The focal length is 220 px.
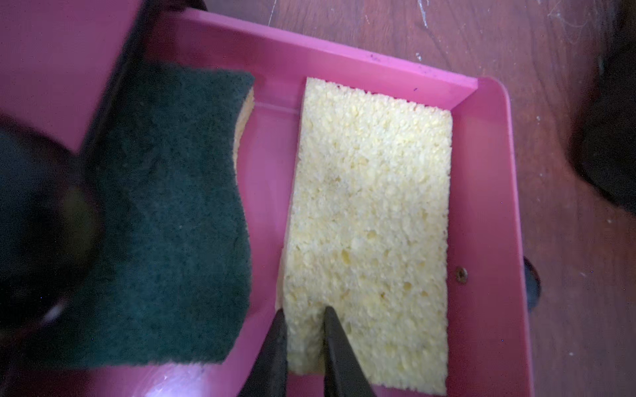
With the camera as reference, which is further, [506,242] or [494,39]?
[494,39]

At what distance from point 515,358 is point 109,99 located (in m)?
0.157

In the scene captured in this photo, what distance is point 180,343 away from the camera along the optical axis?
7.9 centimetres

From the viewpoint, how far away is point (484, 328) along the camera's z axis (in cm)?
9.0

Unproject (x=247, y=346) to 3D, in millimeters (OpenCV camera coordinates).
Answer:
(-28, 66, 103)

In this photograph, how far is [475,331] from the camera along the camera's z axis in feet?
0.301

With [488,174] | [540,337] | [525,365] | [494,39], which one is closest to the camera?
[525,365]

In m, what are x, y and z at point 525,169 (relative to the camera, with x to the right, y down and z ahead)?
(0.143, -0.015, 0.145)

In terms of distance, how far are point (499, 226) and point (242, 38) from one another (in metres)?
0.131

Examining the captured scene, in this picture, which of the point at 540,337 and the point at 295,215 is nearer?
the point at 295,215

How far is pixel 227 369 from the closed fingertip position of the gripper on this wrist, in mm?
43

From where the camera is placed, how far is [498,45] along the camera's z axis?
164 mm

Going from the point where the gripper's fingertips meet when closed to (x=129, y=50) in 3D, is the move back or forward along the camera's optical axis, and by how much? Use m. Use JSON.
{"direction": "back", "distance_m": 0.026}

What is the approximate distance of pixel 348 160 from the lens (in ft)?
0.359

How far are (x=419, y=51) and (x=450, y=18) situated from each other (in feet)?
0.131

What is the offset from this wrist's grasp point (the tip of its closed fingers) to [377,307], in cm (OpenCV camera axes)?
(3.0, -0.6, 0.0)

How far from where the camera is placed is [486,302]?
0.091 meters

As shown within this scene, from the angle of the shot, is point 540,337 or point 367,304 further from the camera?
point 540,337

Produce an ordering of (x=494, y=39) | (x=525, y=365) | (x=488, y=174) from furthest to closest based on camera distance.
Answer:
(x=494, y=39)
(x=488, y=174)
(x=525, y=365)

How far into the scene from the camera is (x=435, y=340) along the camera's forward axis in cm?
9.8

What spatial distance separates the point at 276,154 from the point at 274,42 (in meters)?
0.049

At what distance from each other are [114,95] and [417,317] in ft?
0.449

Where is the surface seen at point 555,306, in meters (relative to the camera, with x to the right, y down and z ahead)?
(0.144, 0.060, 0.129)

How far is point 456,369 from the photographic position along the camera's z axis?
3.73 inches

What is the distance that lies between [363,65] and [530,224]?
5.45 inches

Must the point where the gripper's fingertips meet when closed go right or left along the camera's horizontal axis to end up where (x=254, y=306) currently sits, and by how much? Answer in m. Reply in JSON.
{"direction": "left", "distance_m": 0.025}

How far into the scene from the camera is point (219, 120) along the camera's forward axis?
96 millimetres
